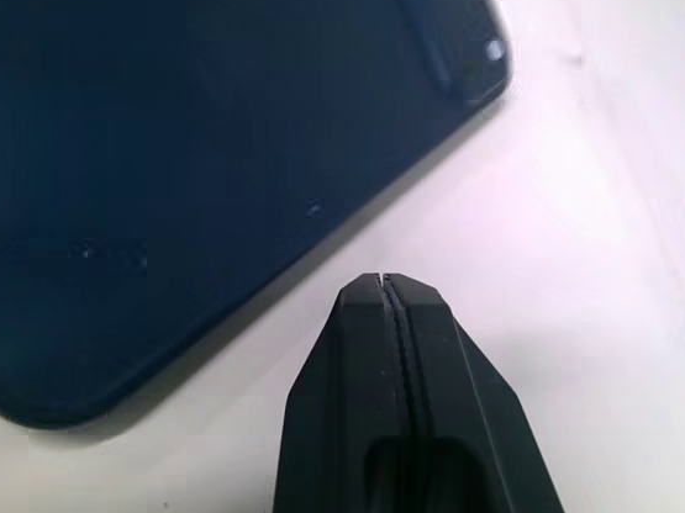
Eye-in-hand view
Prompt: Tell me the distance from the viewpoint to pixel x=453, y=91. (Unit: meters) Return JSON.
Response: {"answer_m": 0.160}

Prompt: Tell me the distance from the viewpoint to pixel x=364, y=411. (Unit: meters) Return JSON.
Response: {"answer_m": 0.060}

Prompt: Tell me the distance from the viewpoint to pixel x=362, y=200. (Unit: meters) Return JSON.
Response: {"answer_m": 0.135}

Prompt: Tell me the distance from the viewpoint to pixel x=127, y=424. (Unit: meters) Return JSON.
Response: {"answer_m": 0.088}

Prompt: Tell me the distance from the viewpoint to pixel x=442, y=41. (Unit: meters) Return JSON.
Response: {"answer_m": 0.162}

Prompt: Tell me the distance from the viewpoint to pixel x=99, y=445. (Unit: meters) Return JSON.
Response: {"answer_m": 0.086}

